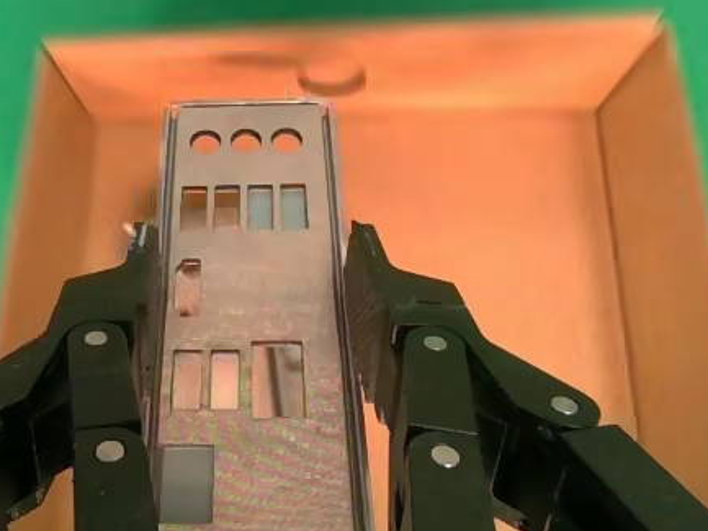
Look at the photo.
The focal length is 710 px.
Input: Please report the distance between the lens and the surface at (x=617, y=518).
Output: 9.9 centimetres
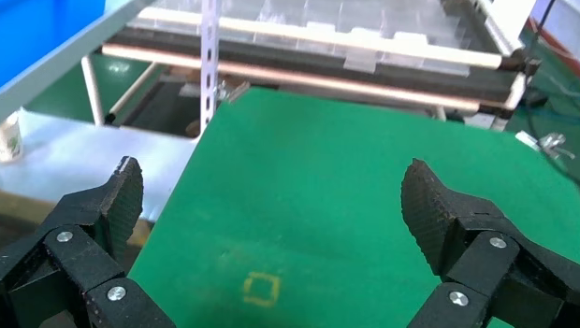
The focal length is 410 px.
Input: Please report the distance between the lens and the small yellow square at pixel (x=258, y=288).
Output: 47.9 centimetres
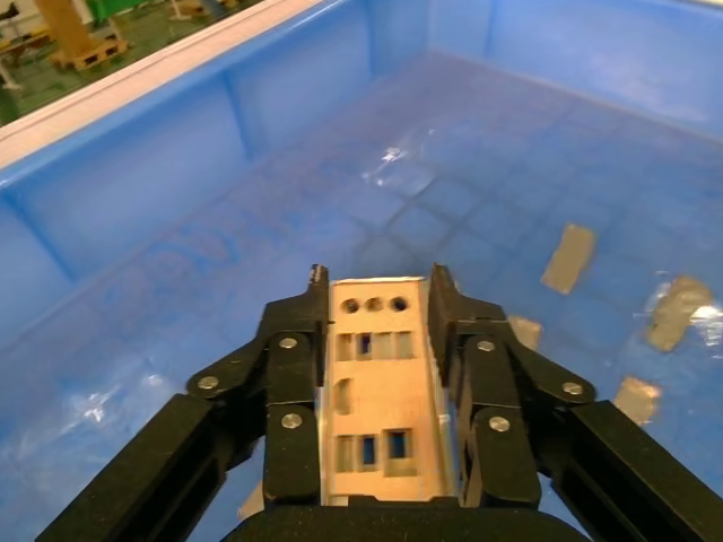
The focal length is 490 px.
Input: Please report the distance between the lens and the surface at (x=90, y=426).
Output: 20.0 centimetres
